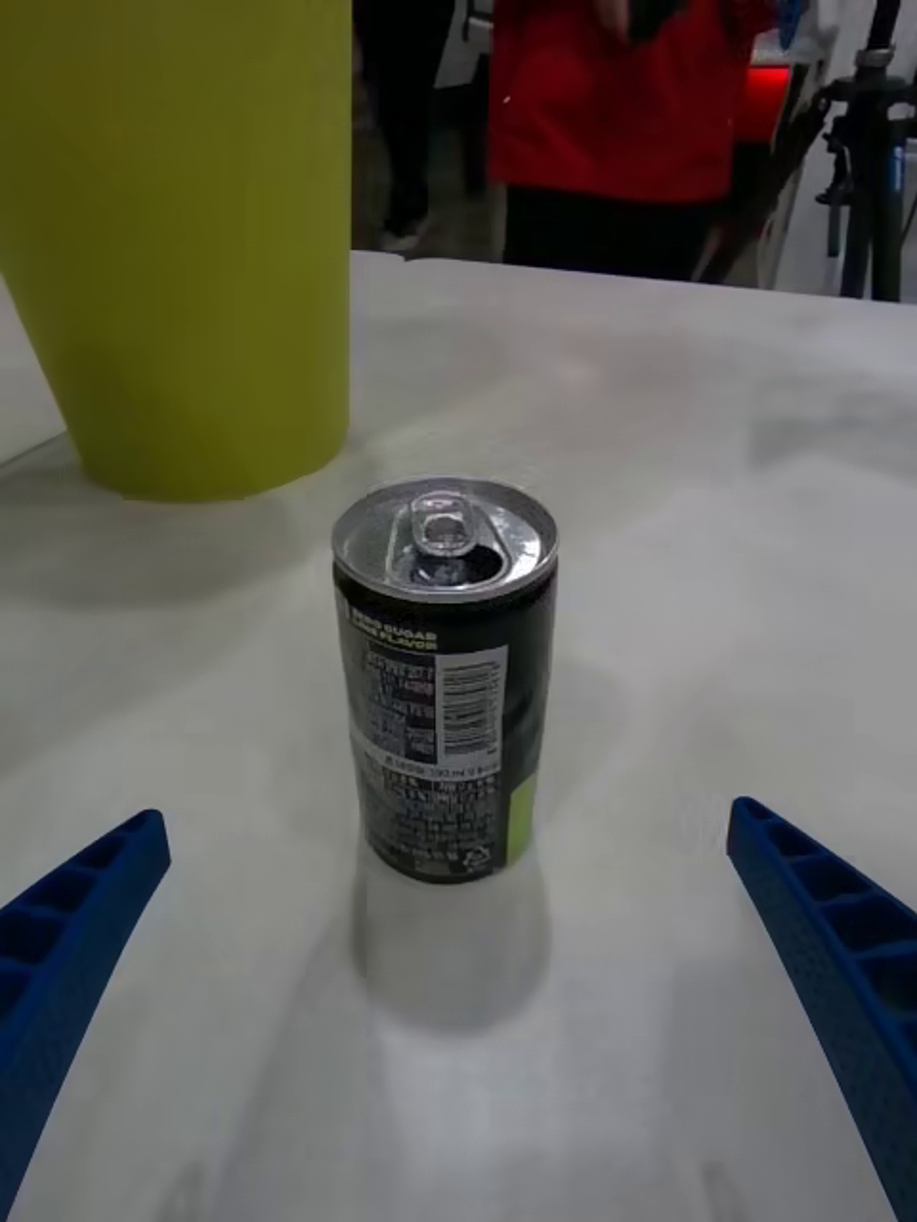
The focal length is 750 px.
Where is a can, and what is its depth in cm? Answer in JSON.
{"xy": [447, 621], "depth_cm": 15.6}
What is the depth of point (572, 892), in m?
0.213
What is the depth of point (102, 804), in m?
0.236
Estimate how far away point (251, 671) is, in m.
0.287
